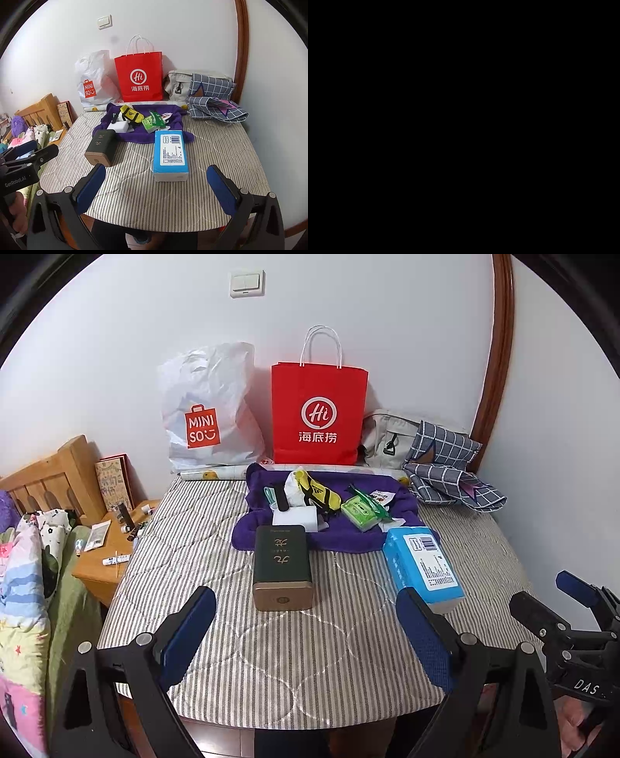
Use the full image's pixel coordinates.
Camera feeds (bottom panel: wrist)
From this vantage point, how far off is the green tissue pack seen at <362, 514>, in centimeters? About 45.3 cm
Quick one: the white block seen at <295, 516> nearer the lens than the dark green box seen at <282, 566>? No
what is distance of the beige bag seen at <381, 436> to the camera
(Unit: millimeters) About 600 mm
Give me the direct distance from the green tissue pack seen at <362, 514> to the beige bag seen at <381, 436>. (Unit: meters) About 0.282 m
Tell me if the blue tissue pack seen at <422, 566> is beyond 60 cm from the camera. No
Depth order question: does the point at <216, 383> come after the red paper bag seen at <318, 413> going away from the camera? No
